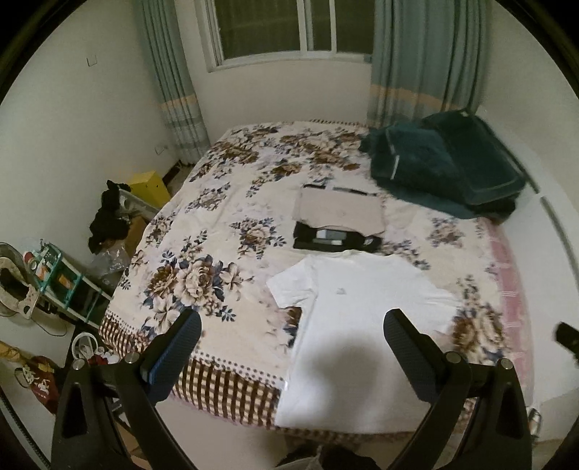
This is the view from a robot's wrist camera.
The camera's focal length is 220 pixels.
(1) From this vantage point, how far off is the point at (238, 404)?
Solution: About 0.464 metres
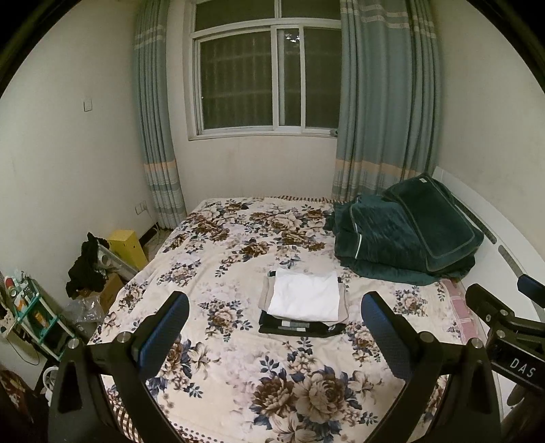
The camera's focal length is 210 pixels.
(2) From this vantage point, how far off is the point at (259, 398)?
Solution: About 0.443 metres
